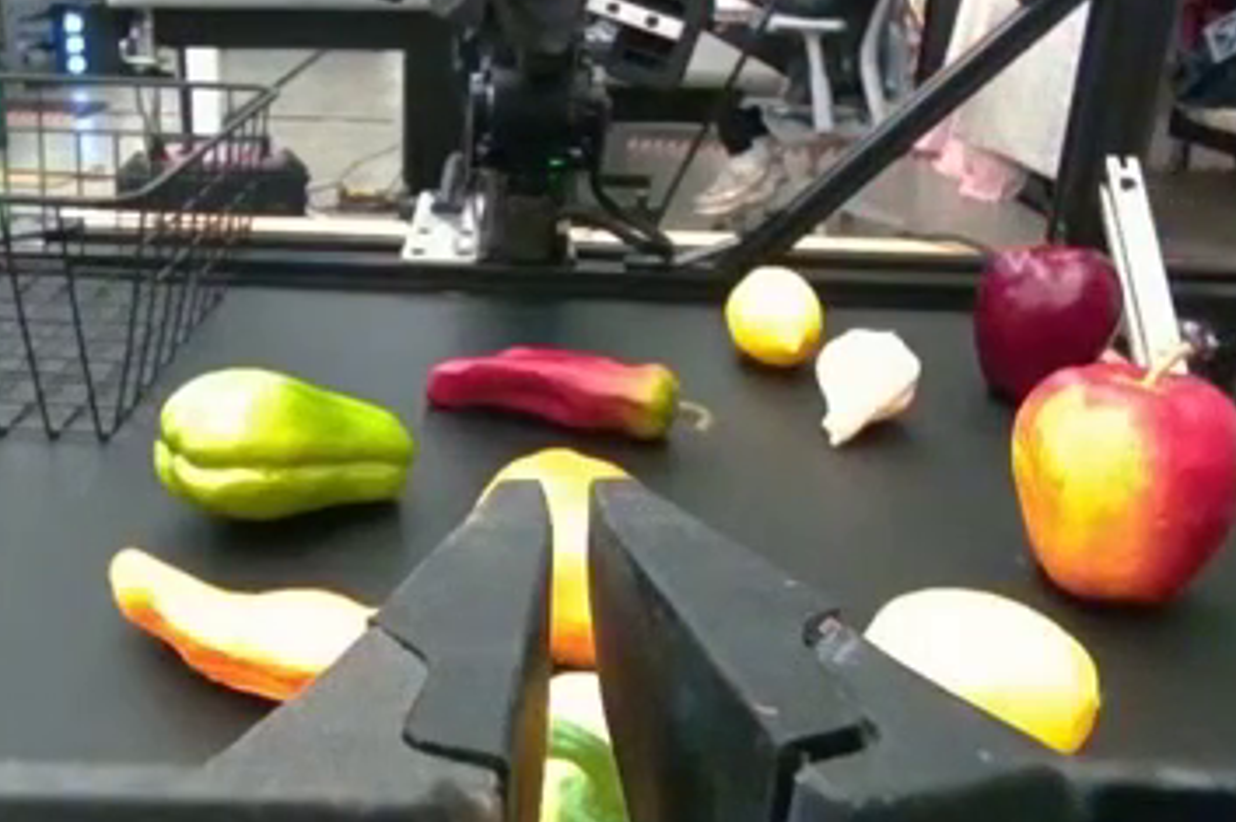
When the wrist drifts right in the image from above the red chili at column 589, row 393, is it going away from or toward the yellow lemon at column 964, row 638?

Toward.

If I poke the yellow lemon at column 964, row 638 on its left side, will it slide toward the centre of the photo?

No.

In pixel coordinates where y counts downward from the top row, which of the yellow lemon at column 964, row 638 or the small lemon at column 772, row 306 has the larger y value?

The yellow lemon.

